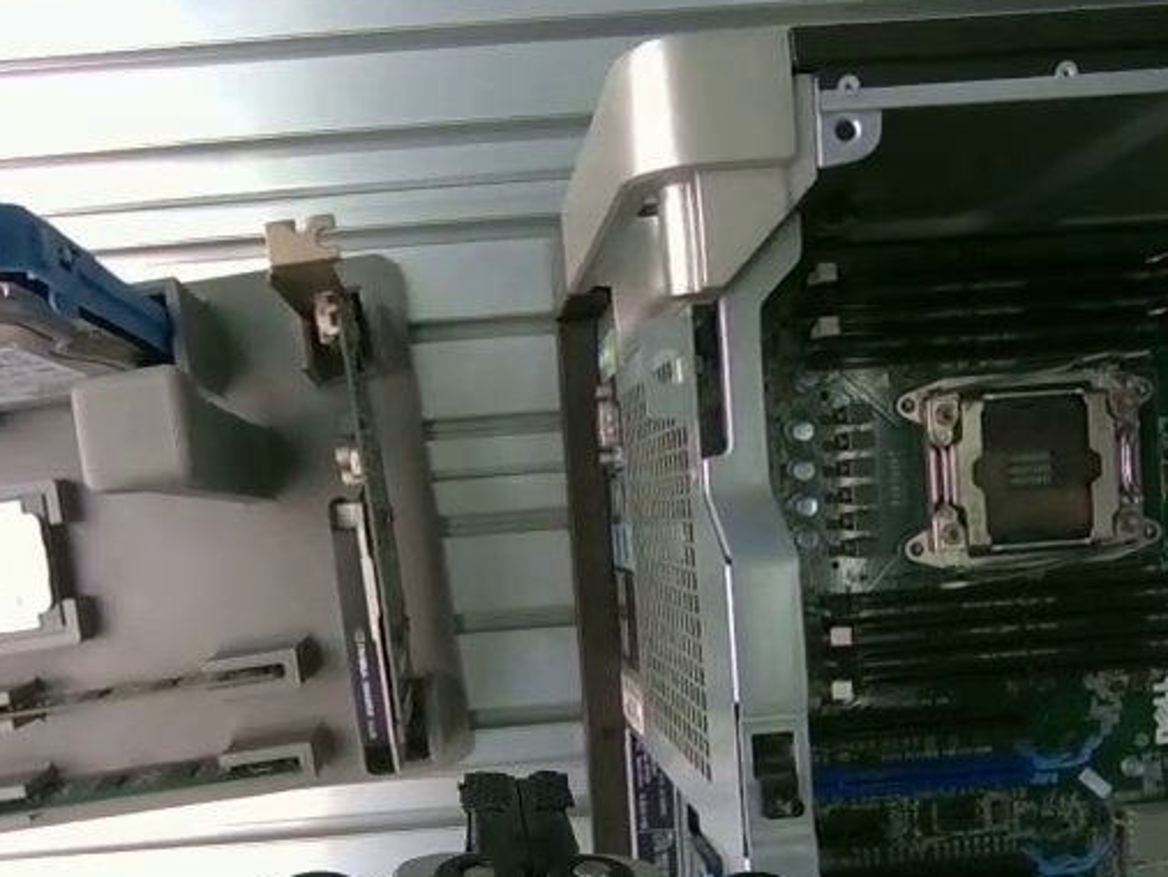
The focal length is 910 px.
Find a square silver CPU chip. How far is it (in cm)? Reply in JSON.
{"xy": [1032, 453], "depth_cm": 35.0}
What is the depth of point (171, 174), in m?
0.367
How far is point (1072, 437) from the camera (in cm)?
35.0
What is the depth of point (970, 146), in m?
0.239
